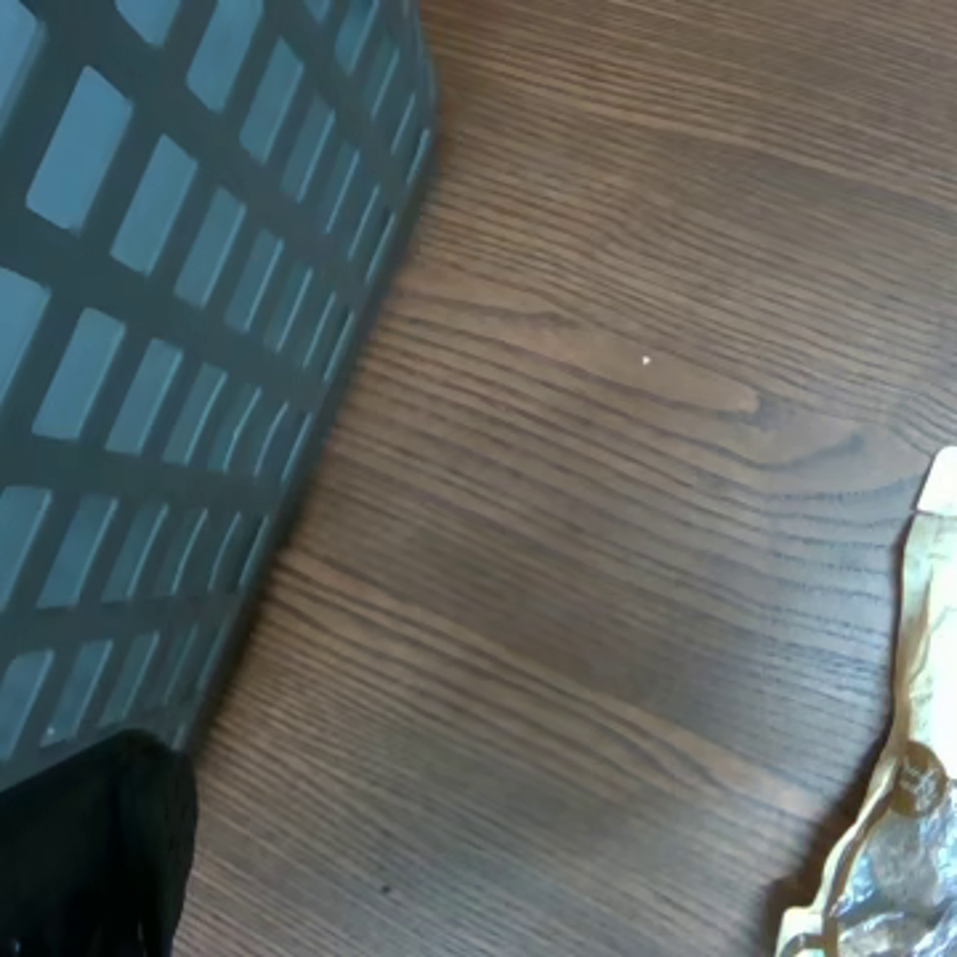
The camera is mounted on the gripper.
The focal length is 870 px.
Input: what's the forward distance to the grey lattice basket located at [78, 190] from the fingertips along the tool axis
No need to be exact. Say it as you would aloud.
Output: Nine centimetres
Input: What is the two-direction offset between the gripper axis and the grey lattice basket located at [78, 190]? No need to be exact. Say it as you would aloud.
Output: Left nine centimetres, up five centimetres
